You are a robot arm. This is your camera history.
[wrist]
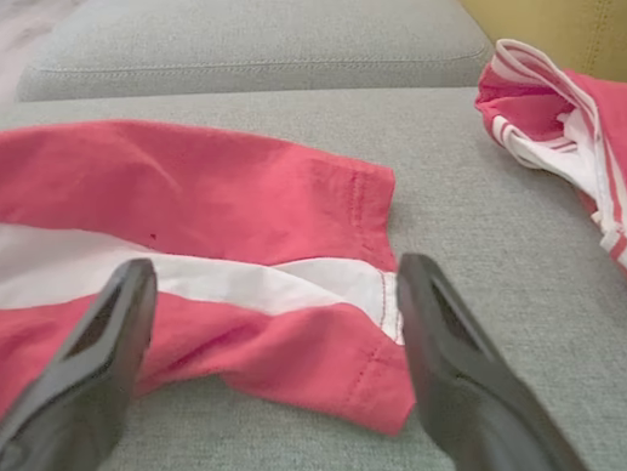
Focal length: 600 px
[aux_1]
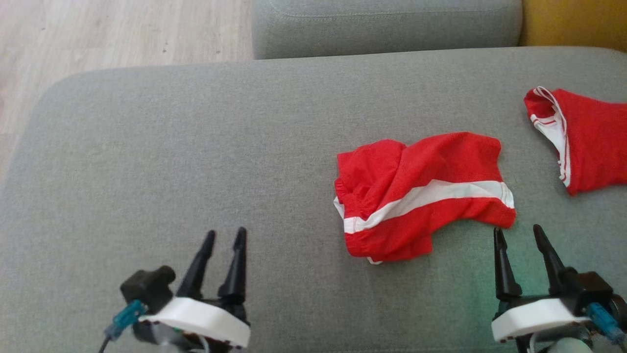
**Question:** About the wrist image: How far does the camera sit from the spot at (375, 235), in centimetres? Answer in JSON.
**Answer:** {"estimate_cm": 26.2}

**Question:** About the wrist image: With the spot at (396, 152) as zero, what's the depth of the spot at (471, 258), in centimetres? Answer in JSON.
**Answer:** {"estimate_cm": -8.2}

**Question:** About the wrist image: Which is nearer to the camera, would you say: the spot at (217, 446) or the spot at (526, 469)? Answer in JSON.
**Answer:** {"estimate": "spot at (526, 469)"}

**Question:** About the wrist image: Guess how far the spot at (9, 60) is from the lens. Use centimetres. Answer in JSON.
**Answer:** {"estimate_cm": 172.6}

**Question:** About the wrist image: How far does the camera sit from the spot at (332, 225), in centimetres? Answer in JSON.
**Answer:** {"estimate_cm": 24.8}

